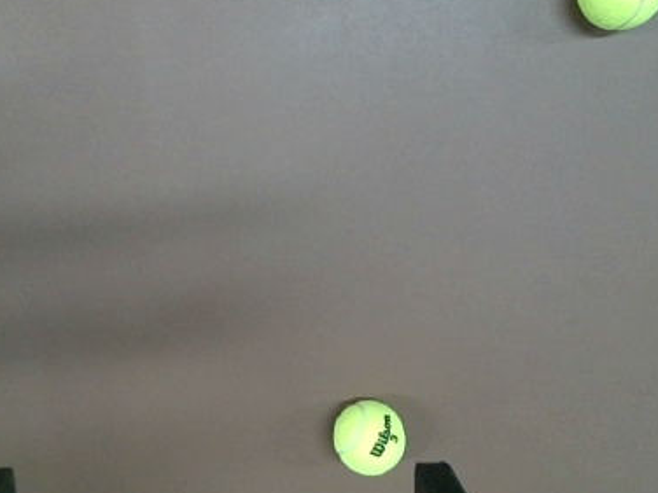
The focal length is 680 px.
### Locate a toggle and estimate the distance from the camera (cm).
Not in the image

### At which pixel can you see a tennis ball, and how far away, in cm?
(370, 439), 64 cm

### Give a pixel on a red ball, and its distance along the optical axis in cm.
No red ball in this image

